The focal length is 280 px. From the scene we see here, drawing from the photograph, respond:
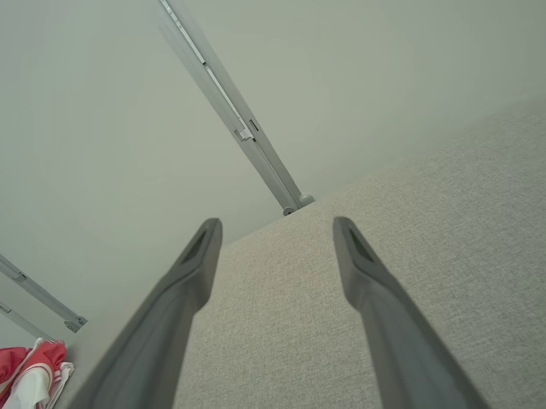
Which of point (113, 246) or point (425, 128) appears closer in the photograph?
point (425, 128)

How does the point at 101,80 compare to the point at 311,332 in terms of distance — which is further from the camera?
the point at 101,80

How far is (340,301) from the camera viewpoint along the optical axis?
0.284 m

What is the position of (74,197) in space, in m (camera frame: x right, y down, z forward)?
(-0.608, -0.020, 0.835)

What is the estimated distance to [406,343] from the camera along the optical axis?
6.5 cm

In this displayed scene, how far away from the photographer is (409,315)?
0.070 m

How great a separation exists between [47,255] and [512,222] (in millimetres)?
1239

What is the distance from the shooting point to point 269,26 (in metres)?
0.614

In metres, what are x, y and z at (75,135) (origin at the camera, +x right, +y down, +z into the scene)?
(-0.536, -0.188, 0.738)

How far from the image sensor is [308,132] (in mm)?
727

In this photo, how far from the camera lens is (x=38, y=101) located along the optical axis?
69.8 centimetres

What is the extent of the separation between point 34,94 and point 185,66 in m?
0.411

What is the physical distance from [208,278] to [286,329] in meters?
0.232

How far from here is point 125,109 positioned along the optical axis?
0.703 metres

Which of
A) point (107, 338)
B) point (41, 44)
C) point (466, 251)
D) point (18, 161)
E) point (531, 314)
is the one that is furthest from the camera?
point (18, 161)

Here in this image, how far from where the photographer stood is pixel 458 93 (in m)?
0.659

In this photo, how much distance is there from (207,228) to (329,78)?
0.658 m

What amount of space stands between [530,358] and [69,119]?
37.19 inches

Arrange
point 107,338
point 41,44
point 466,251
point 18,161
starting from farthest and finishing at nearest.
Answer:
point 18,161
point 41,44
point 107,338
point 466,251

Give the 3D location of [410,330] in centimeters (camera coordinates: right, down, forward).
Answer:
(3.3, 3.0, 6.7)

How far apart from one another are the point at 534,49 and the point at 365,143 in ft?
1.339

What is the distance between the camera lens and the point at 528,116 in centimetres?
37.0

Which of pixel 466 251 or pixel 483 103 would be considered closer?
pixel 466 251
